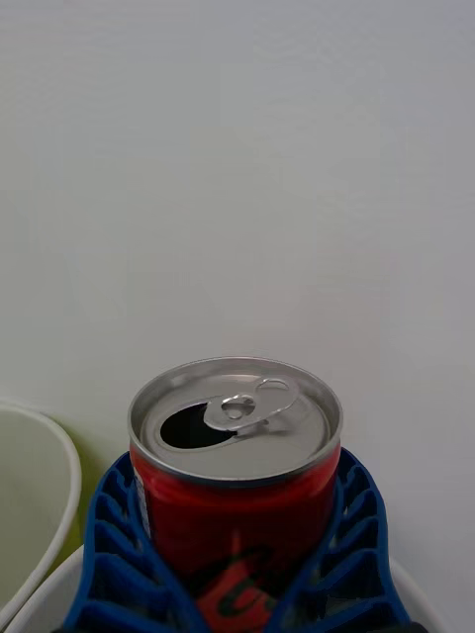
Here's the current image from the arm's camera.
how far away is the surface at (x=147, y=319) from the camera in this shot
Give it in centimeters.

Roughly 23 cm.

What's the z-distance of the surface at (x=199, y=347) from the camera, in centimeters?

It's about 22 cm away.

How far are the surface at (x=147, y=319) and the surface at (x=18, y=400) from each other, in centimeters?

That's roughly 16 cm.

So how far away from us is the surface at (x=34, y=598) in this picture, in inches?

Roughly 7 in from the viewpoint.

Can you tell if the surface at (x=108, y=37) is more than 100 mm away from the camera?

Yes

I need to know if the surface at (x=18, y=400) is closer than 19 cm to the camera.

No

